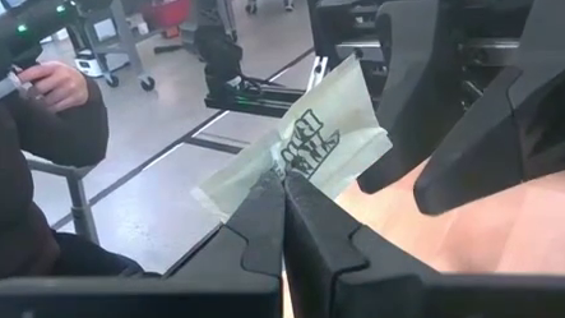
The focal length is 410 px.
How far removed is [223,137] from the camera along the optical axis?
2.678 meters

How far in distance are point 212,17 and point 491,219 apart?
51.9cm

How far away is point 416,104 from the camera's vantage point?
159 millimetres

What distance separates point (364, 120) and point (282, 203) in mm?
42

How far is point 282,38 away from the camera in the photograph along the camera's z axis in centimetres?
409.5

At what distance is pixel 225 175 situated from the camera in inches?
4.33

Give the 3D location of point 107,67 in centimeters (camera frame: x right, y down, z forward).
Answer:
(-184.3, -96.5, 411.9)

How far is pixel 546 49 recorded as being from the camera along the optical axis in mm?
133

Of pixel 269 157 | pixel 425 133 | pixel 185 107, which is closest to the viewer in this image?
pixel 269 157

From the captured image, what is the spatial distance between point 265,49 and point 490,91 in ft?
12.868

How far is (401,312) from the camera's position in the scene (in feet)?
0.148

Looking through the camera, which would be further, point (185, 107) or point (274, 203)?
point (185, 107)

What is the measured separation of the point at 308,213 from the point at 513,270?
34.8 centimetres

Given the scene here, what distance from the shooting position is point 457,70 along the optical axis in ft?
0.587

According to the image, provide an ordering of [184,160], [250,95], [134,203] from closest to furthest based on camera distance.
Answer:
[250,95] → [134,203] → [184,160]

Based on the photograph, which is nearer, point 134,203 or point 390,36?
point 390,36

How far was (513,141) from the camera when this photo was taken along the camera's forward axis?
0.135 m

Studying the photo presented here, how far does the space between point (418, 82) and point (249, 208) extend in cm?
10.1

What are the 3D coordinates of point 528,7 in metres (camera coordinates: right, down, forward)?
(0.090, -0.056, 0.158)

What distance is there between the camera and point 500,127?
0.430 ft

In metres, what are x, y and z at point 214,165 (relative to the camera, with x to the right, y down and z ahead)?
(-0.397, 0.036, 2.379)

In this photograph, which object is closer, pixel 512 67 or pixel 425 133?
pixel 512 67
